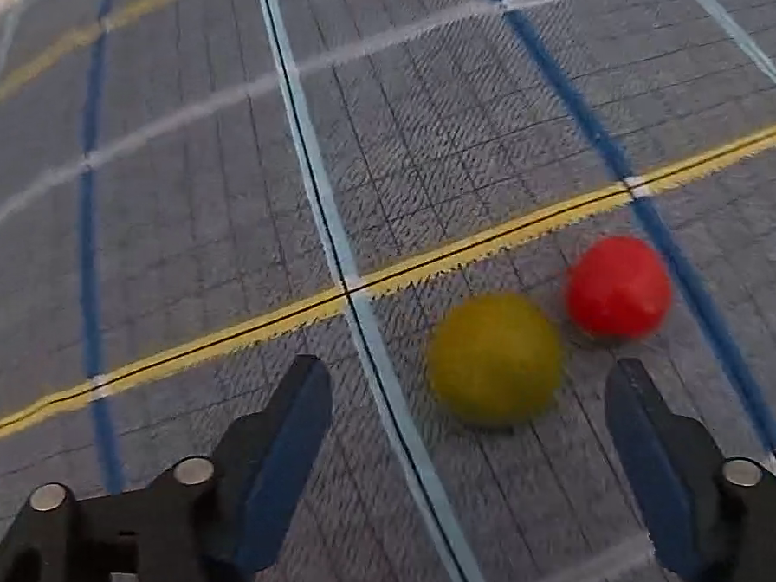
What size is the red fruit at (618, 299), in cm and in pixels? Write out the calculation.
Real size ≈ 2.9 cm
Edges: (618, 236), (618, 337)
Apparent size = 337 − 236 = 101 px
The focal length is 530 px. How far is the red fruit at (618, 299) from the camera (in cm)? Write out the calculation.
Depth = focal length × real size ÷ apparent size = 530 × 2.9 ÷ 101 = 15.2 cm
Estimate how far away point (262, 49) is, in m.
0.224
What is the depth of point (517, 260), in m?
0.172
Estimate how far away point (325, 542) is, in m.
0.132
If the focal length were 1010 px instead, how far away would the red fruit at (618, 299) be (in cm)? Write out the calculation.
Depth = focal length × real size ÷ apparent size = 1010 × 2.9 ÷ 101 = 29.0 cm
